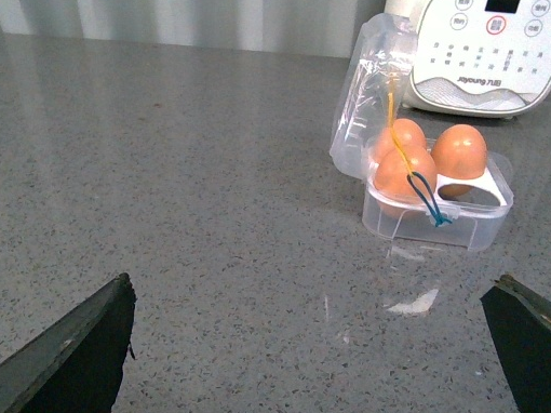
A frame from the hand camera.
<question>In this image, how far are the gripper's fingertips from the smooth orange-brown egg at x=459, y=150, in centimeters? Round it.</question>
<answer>27 centimeters</answer>
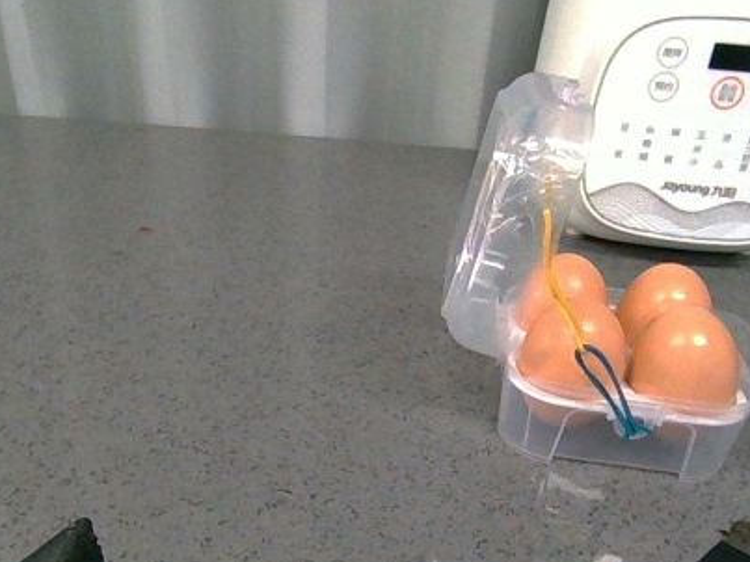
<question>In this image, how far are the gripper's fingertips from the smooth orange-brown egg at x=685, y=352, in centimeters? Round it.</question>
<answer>23 centimeters</answer>
